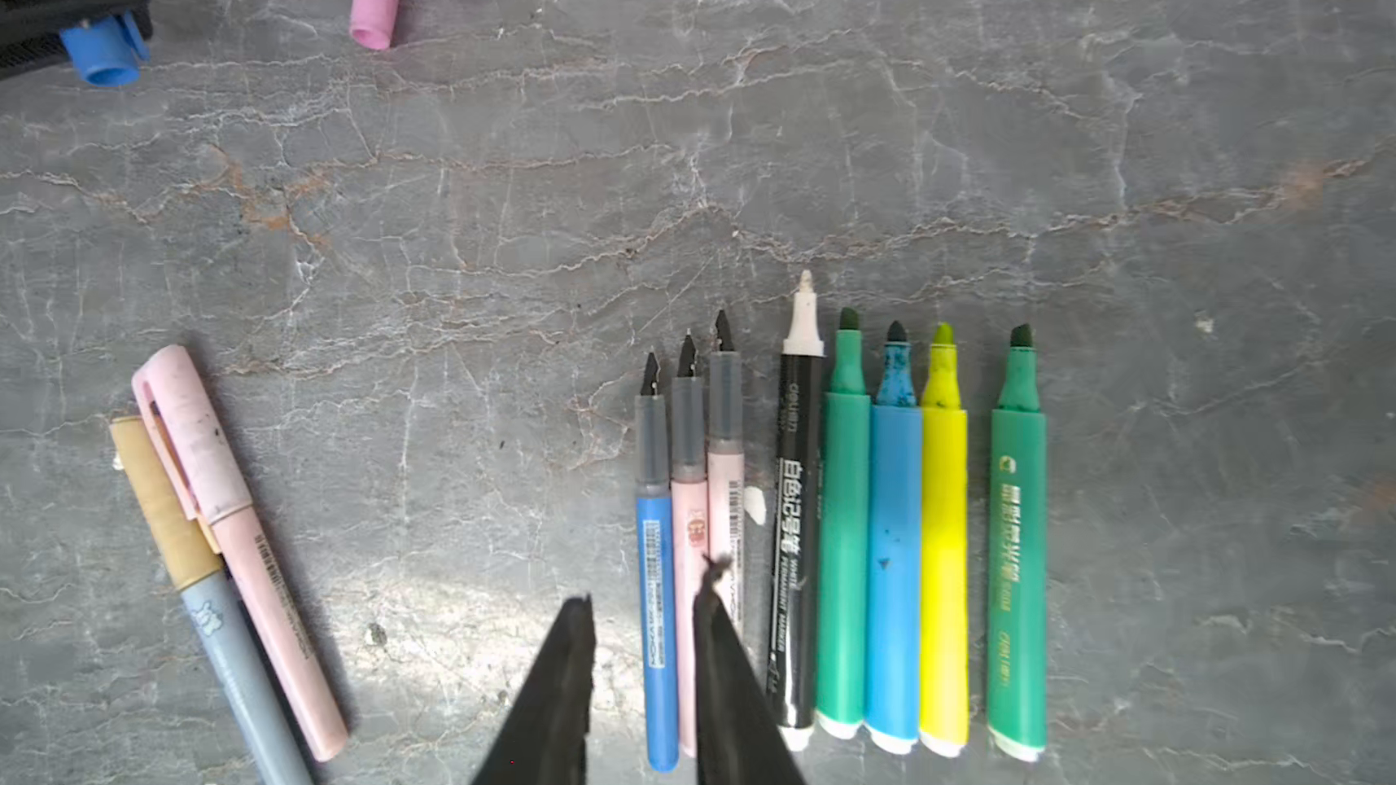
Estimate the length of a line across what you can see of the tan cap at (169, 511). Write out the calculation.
True span ≈ 5.6 cm
Edges: (126, 417), (200, 579)
Span in the image = √((200 − 126)² + (579 − 417)²) = 178 px
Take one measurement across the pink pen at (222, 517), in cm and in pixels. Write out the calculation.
True span ≈ 13.5 cm
Edges: (153, 356), (328, 760)
Span in the image = √((328 − 153)² + (760 − 356)²) = 440 px
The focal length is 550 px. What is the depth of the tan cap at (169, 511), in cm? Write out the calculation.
Depth = focal length × true span ÷ span in the image = 550 × 5.6 ÷ 178 = 17.3 cm
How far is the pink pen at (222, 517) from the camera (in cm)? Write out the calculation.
Depth = focal length × true span ÷ span in the image = 550 × 13.5 ÷ 440 = 16.9 cm
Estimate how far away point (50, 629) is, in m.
0.190
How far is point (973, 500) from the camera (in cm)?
18.4
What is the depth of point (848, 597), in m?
0.169
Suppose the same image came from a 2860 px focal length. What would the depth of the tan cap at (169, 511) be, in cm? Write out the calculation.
Depth = focal length × true span ÷ span in the image = 2860 × 5.6 ÷ 178 = 90.0 cm
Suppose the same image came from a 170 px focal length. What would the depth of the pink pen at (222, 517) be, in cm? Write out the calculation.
Depth = focal length × true span ÷ span in the image = 170 × 13.5 ÷ 440 = 5.2 cm
